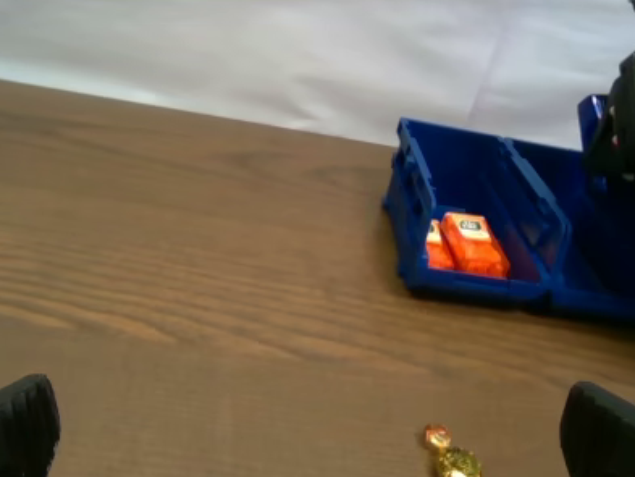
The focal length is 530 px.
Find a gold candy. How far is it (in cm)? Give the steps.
Pixel: (459, 471)
Endpoints: (437, 472), (477, 459)
Size in pixels = √((477 - 437)² + (472 - 459)²) = 42 px
Physical size ≈ 2.2 cm
Distance = focal length × physical size / size in pixels = 530 × 2.2 / 42 = 27.8 cm
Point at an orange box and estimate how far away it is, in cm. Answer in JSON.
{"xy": [477, 251], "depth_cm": 40.1}
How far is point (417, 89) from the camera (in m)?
0.57
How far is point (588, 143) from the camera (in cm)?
39.5
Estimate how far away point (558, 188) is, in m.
0.49
